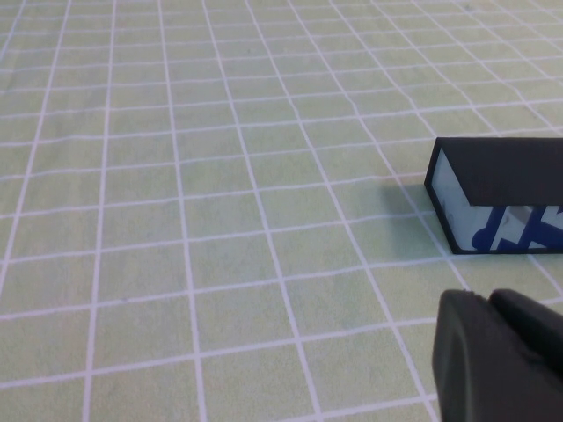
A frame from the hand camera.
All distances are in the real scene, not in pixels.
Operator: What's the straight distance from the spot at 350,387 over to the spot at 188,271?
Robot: 107 millimeters
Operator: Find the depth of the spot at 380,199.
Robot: 341 millimeters
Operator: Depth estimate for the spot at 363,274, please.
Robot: 290 millimeters
